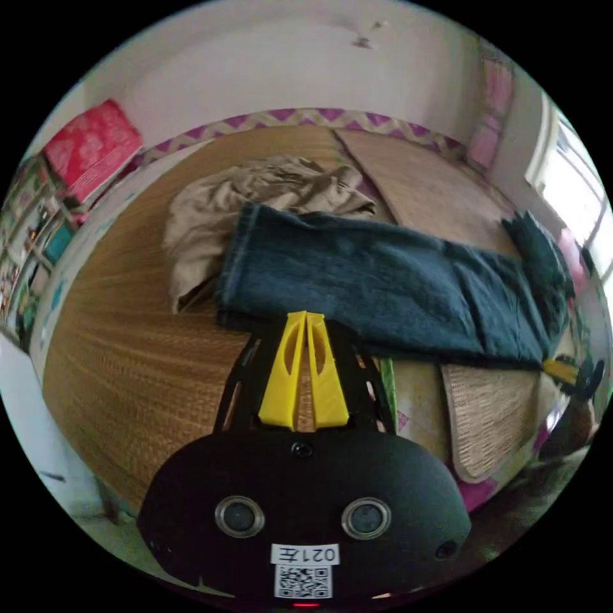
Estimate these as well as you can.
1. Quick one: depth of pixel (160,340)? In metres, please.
0.201 metres
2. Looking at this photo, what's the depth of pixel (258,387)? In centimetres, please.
7.2 centimetres
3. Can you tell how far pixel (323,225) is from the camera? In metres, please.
0.229 metres
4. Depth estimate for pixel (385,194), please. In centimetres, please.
38.0 centimetres
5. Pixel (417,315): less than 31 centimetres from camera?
Yes
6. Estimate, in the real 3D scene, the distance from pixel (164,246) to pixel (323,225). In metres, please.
0.257 metres
